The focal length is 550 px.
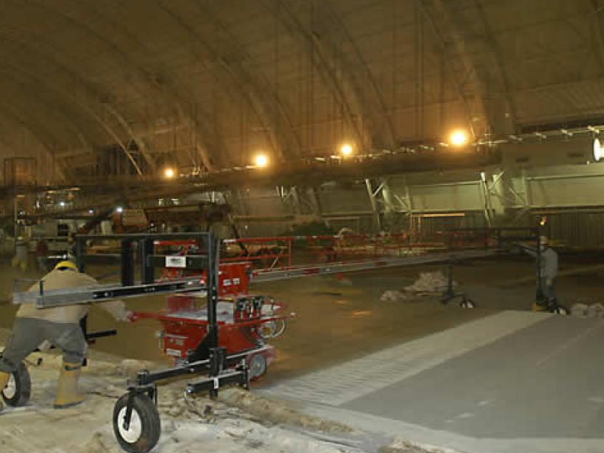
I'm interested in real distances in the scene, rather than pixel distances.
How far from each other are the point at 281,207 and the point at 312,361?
27.9m

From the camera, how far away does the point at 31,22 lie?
3186cm

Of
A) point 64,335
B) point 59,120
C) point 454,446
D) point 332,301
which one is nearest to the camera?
point 454,446

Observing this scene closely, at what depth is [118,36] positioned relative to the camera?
106ft

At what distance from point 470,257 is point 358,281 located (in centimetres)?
728

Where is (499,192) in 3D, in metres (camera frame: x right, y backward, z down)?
(9.59, -26.74, -1.67)

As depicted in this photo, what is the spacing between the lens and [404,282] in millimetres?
17885

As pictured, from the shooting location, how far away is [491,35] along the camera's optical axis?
932 inches

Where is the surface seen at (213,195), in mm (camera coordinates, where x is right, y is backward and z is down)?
(-6013, -38030, -2095)

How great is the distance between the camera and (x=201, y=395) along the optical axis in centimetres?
593

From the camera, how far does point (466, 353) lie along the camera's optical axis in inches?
314

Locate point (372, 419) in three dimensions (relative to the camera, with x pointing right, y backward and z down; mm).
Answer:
(674, -5207, 1840)

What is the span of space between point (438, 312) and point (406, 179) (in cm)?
1860

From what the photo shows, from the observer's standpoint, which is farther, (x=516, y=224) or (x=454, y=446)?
(x=516, y=224)

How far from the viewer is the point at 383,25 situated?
84.2 ft

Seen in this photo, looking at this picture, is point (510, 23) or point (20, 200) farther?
point (20, 200)

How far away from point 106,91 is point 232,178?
16.7 meters

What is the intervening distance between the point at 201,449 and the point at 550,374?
14.7ft

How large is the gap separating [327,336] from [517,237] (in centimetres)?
572

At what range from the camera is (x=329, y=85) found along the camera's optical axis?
95.5 ft

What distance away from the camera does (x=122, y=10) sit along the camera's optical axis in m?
29.6

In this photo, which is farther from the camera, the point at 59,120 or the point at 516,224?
the point at 59,120

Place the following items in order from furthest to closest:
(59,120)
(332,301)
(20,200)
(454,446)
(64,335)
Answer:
(59,120) > (20,200) > (332,301) > (64,335) > (454,446)
